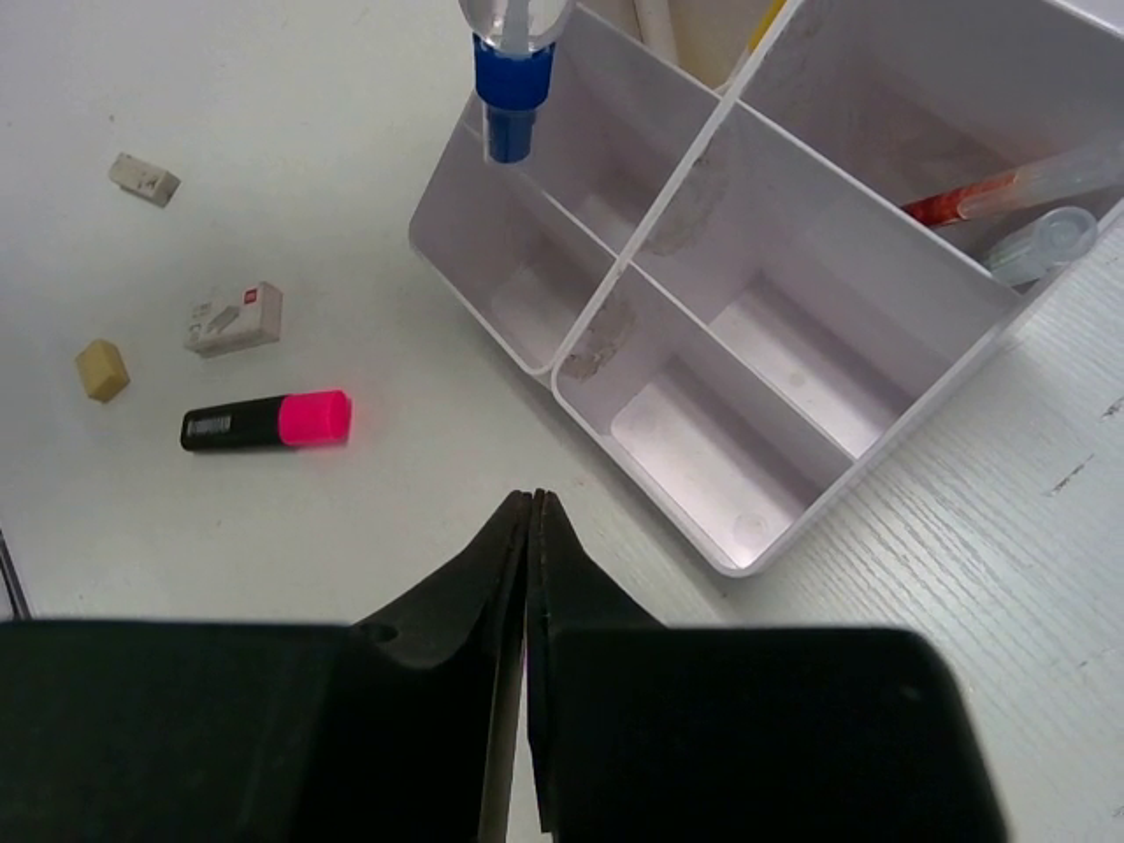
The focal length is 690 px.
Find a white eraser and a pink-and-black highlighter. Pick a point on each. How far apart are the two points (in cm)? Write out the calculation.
White eraser: at (232, 320), depth ≈ 38.0 cm
Pink-and-black highlighter: at (306, 420), depth ≈ 34.5 cm
Offset across the image ≈ 7.8 cm
Depth offset = 38.0 − 34.5 = 3.5 cm
Straight-line distance = √(offset across the image² + depth offset²) = √(7.8² + 3.5²) = 8.5 cm
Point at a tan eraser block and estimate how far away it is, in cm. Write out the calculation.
Position in the image: (102, 373)
Opposite edges: (92, 343), (112, 398)
Apparent size = √((112 − 92)² + (398 − 343)²) = 59 px
True size ≈ 3.7 cm
Depth = focal length × true size / apparent size = 690 × 3.7 / 59 = 43.3 cm
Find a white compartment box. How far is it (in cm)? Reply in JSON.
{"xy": [705, 264], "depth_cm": 25.4}
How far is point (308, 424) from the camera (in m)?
0.34
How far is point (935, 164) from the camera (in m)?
0.21
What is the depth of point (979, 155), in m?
0.20
